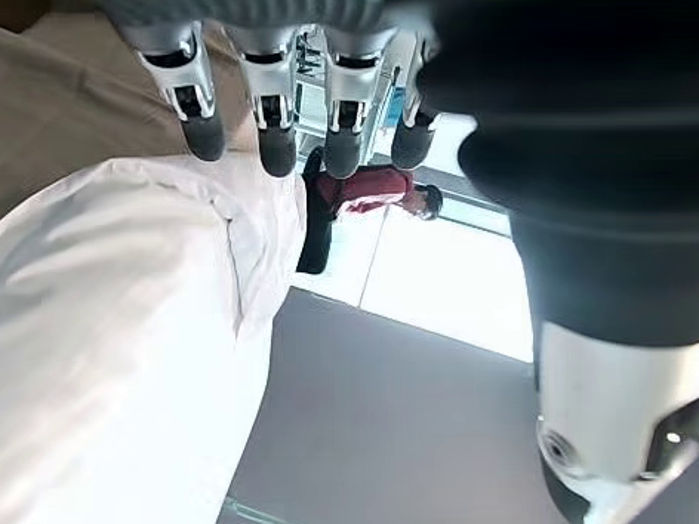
Check which of the surface at 245,27 and the surface at 430,123 is farther from the camera.
(1) the surface at 245,27
(2) the surface at 430,123
2

So which is further, the surface at 148,129 or the surface at 288,82?
(1) the surface at 288,82
(2) the surface at 148,129
2

Estimate the camera's range to the surface at 11,353.
(1) 17.3 cm
(2) 36.9 cm
2

Estimate the distance between the camera and the surface at 45,290.
(1) 20.2 cm
(2) 40.3 cm
2

Find the distance between the surface at 674,310 and the camera.
(1) 7.2 cm
(2) 2.7 cm
(3) 11.7 cm
(4) 4.4 cm
1

How far are the surface at 148,129 and the surface at 245,27 from each other?
(1) 58.2 cm
(2) 108.4 cm
1

